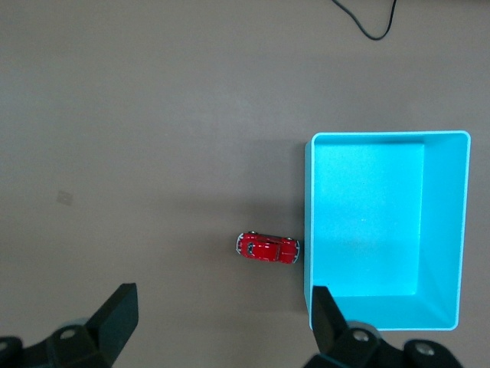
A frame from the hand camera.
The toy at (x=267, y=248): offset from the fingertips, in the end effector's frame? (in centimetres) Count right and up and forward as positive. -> (5.1, -9.3, 35.4)
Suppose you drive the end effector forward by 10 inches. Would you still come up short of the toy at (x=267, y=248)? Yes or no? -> Yes
